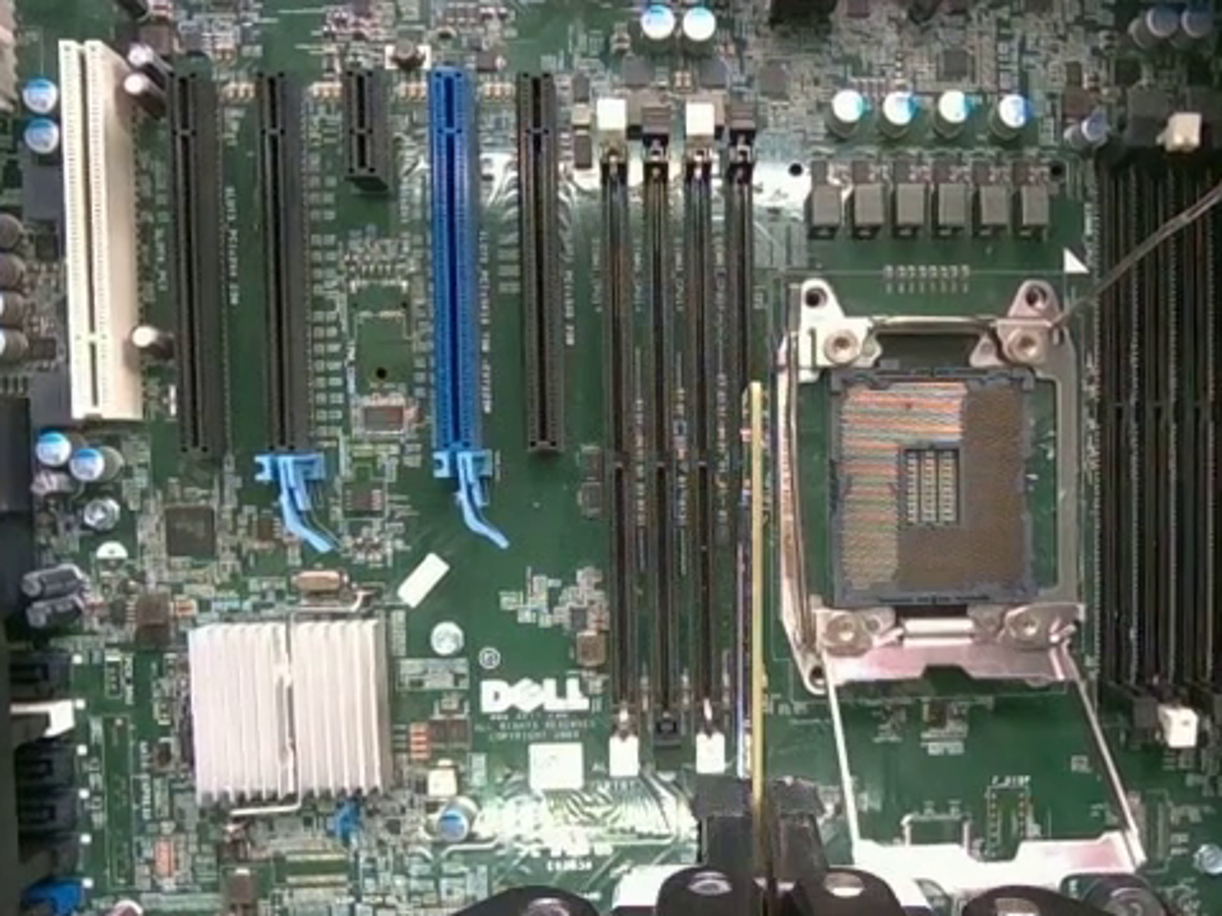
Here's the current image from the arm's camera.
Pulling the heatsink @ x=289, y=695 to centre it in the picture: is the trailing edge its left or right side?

left

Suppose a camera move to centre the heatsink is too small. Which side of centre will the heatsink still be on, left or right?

left

